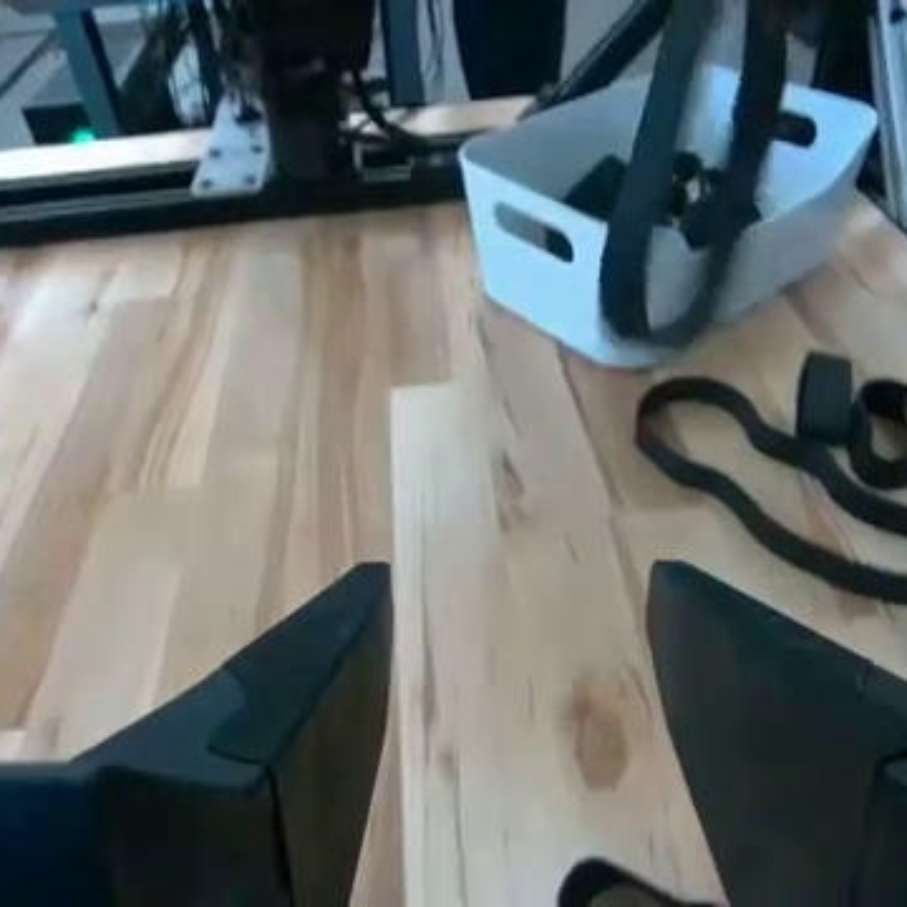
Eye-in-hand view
If the end effector travels 64 cm straight along where it's pointed, does it stop short of the white basket located at (532, 159)? (Y/N) N
Side of the white basket located at (532, 159) with respect to the end effector: left or right? right
I'm the arm. In my wrist camera, how far is the white basket located at (532, 159) above or below where I'm pointing? Use centimetres. Just the number. Count up as positive. 5.8
